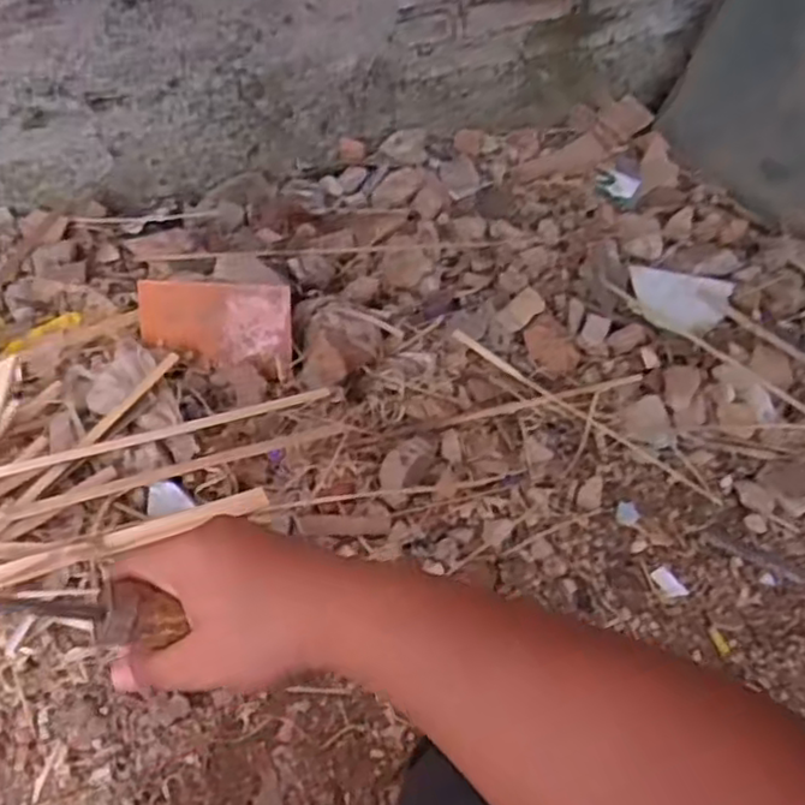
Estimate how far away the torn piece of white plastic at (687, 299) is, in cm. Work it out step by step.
Edges: (628, 272), (733, 291)
Actual size ≈ 16.6 cm
Apparent size = √((733 − 628)² + (291 − 272)²) = 107 px
Focal length ≈ 820 px
Distance = focal length × actual size / apparent size = 820 × 16.6 / 107 = 127.2 cm
